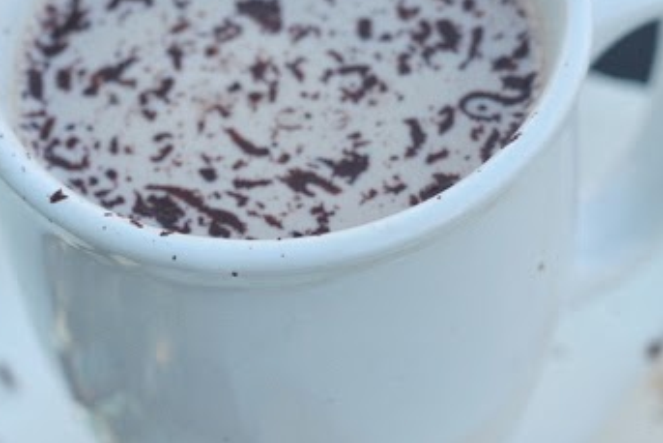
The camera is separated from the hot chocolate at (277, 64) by 0.409 metres.
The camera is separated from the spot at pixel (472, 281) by 0.379 metres.
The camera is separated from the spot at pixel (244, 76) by 0.407 metres.
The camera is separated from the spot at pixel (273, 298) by 0.369 metres.
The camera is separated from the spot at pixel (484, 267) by 0.379 metres.
